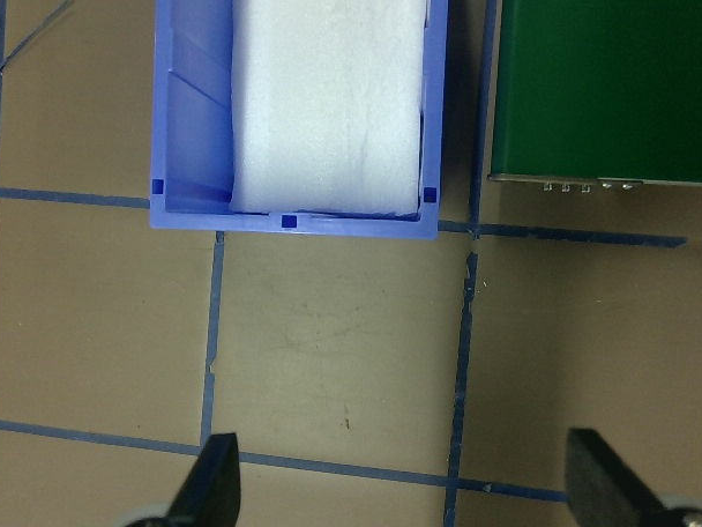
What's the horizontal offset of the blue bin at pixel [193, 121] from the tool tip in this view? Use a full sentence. Measured left/right from the fingertips, the blue bin at pixel [193, 121] sits 5.5 inches to the left.
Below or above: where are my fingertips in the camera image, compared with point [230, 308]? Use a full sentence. In the camera image, the fingertips are below point [230, 308].
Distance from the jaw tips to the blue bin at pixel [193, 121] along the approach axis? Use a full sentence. Moving straight along its axis, the tool tip reaches the level of the blue bin at pixel [193, 121] after 10.4 inches.
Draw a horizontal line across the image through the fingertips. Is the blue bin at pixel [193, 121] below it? No.
